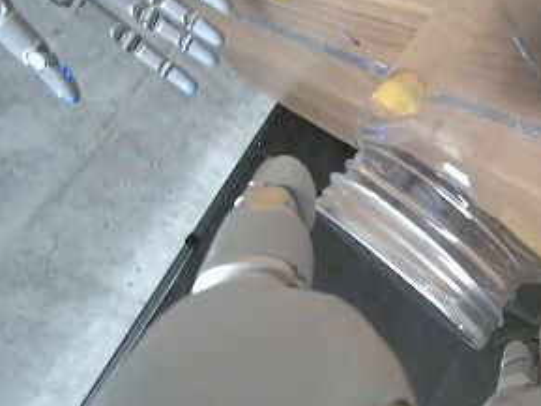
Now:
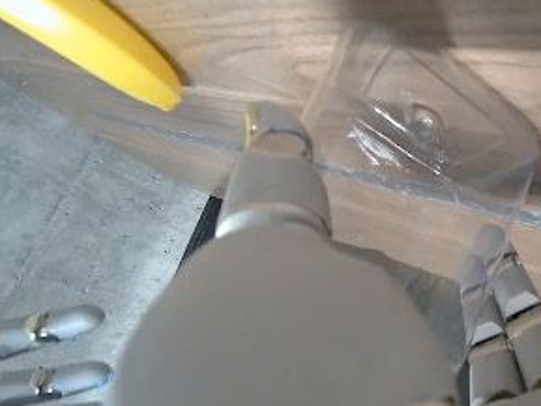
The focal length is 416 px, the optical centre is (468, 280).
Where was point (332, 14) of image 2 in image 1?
out of view
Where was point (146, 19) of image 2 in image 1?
out of view
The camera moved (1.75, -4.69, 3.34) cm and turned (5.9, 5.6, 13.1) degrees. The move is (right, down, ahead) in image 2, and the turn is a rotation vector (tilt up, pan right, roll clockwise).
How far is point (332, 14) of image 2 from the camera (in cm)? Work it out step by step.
Match in image 1: out of view, so can't triangulate
Depth ≈ 13.9 cm
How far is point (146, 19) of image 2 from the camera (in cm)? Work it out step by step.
Match in image 1: out of view, so can't triangulate
Depth ≈ 19.5 cm
